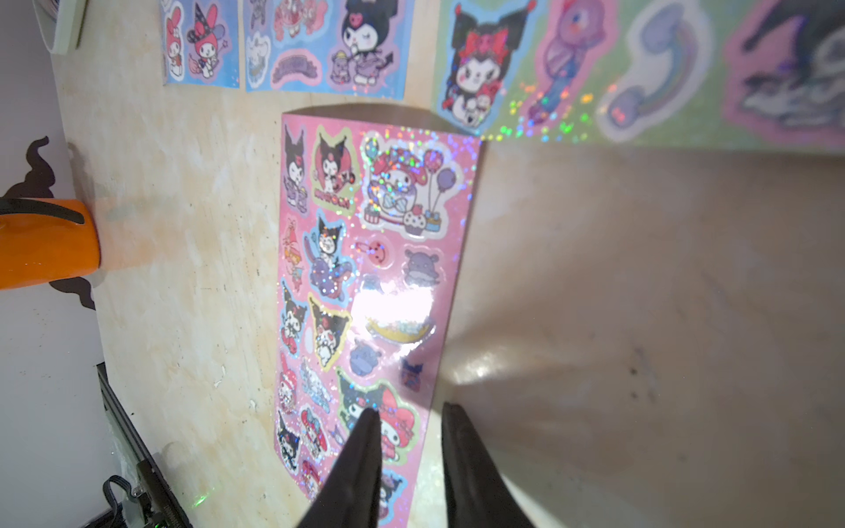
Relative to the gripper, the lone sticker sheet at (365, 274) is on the left.
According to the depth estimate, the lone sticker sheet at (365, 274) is 4in from the camera.
